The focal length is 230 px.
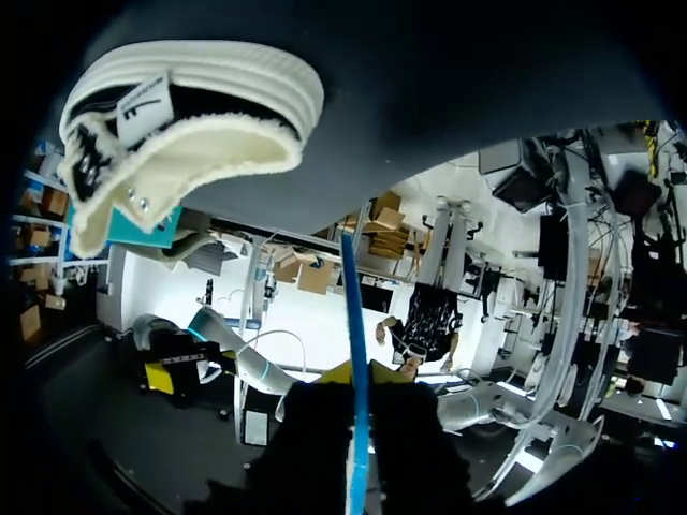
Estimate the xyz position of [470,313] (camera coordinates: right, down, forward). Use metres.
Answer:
(2.089, 0.731, 3.788)

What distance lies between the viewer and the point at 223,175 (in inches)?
4.92

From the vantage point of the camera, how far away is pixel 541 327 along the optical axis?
2.550 meters

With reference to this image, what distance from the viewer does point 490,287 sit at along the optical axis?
3.452 m

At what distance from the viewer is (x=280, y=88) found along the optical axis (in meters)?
0.074

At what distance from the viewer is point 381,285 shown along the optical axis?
3319 mm

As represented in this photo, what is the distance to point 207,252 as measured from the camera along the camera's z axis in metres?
2.475

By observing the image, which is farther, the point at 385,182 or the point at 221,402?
the point at 221,402

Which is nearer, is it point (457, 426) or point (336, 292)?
point (457, 426)

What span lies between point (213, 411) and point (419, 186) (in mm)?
4067

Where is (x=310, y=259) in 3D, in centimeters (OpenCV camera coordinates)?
(-34.3, -11.1, 160.4)

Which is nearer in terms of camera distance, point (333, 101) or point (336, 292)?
point (333, 101)

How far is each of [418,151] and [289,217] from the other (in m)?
0.393

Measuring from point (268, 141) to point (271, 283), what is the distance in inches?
94.41

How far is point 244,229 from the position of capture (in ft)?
4.017

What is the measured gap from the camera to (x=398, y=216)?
1902 mm

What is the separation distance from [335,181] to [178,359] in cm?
31.2

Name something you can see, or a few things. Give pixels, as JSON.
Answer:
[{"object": "shoe", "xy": [181, 119]}]
